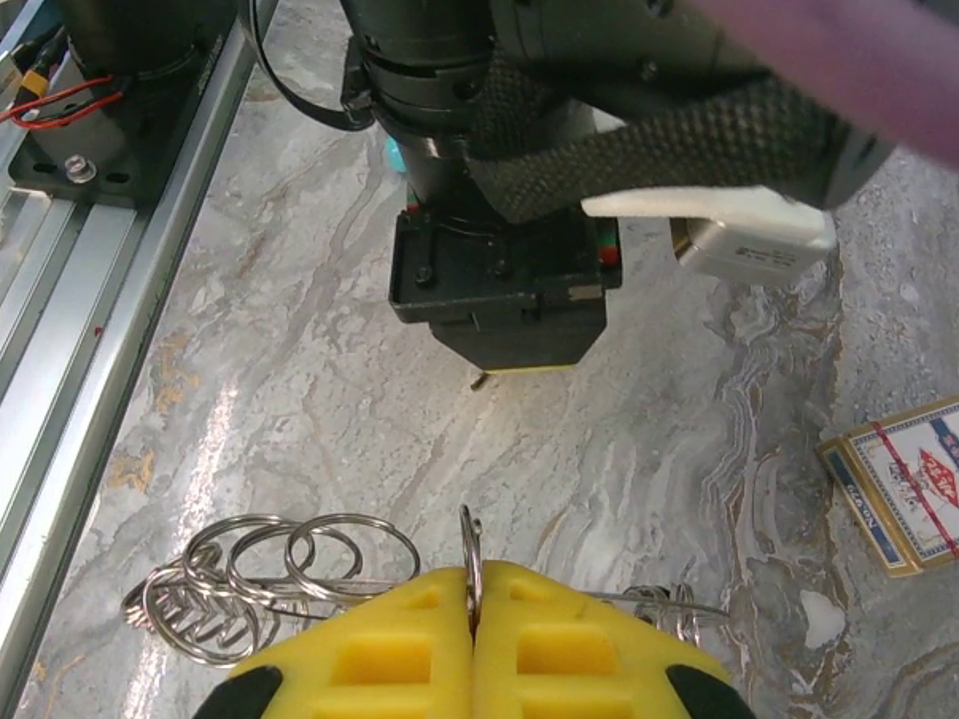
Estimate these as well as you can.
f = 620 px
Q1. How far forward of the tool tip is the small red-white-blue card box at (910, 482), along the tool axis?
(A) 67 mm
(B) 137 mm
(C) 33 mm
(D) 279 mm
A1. (B)

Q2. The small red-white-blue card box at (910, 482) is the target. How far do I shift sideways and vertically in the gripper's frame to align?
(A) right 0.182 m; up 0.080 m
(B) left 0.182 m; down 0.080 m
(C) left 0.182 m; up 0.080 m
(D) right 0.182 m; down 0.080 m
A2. (D)

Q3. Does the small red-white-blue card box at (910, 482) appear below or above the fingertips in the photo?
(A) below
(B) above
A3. (B)

